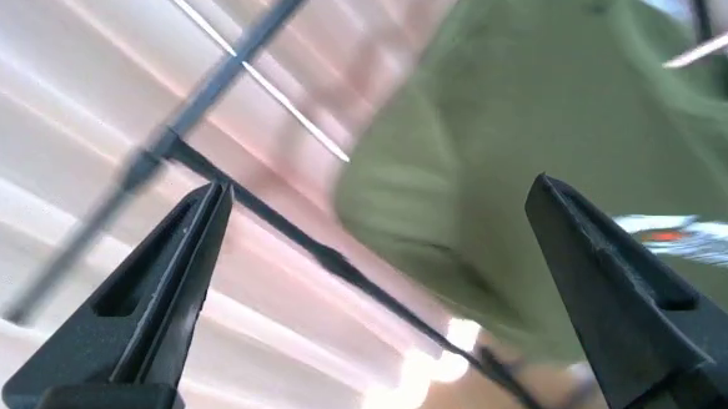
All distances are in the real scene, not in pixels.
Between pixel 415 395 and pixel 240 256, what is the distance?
834 mm

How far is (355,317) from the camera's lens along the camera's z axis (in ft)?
3.83

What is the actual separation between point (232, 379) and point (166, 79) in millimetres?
780

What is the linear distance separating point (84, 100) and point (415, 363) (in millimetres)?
1201

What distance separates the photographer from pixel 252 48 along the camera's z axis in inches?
17.94

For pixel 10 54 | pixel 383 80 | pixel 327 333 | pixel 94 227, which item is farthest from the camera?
pixel 327 333

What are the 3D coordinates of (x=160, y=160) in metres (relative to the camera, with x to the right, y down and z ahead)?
(-0.235, -0.051, 0.464)

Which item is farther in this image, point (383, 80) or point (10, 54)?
point (383, 80)

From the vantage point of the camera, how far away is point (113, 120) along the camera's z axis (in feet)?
2.17

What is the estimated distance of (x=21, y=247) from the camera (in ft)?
2.34

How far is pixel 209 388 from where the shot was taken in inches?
41.28

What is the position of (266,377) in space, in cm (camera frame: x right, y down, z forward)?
(-27.5, 48.2, 113.1)

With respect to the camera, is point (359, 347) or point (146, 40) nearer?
point (146, 40)

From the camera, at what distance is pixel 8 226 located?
689 millimetres

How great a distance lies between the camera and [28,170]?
0.65 meters

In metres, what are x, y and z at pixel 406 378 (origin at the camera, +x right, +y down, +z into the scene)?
(0.138, 0.584, 1.383)

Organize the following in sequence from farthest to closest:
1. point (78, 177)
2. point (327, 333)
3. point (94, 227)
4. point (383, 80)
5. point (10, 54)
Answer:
point (327, 333), point (383, 80), point (78, 177), point (10, 54), point (94, 227)

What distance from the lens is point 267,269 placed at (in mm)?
965

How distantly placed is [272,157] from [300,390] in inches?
29.75

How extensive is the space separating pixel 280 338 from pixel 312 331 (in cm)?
8.6

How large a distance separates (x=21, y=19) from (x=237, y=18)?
0.30 metres

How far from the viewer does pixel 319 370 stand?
48.60 inches

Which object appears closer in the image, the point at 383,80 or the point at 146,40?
the point at 146,40
